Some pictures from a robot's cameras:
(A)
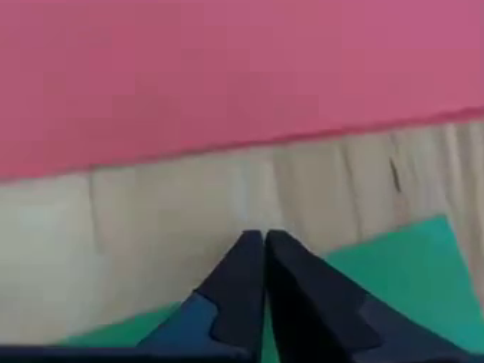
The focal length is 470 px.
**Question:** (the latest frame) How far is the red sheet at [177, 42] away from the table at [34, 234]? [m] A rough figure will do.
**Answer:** 0.06

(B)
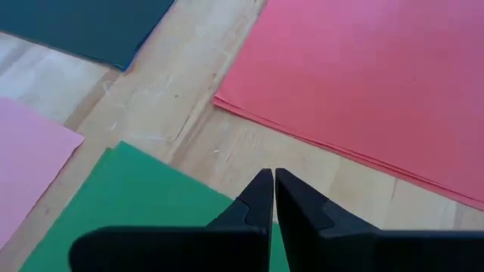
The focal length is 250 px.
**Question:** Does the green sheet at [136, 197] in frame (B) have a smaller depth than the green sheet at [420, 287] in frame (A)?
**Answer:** Nope

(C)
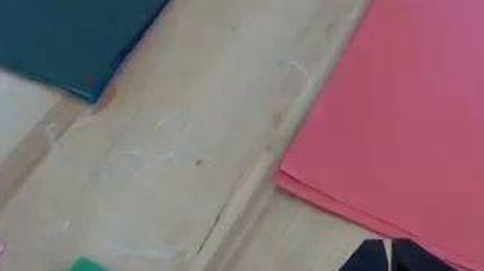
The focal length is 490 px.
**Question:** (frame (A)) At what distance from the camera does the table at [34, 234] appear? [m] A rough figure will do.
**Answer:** 0.10

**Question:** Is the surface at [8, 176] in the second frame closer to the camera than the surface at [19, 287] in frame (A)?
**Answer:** Nope

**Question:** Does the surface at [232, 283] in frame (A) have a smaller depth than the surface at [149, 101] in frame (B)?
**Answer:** Yep

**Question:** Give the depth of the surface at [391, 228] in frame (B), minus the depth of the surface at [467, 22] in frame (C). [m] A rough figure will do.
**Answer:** -0.06

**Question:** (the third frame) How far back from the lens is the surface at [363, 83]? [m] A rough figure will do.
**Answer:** 0.23

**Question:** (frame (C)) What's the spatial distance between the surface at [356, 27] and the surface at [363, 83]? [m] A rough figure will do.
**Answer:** 0.03

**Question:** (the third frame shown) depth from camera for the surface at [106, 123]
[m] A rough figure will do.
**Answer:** 0.25

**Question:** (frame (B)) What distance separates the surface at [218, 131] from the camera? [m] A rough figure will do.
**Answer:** 0.22

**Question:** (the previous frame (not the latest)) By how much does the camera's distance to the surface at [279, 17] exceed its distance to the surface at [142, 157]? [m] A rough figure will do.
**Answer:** 0.05

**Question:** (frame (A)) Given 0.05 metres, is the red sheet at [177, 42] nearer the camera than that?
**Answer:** Nope

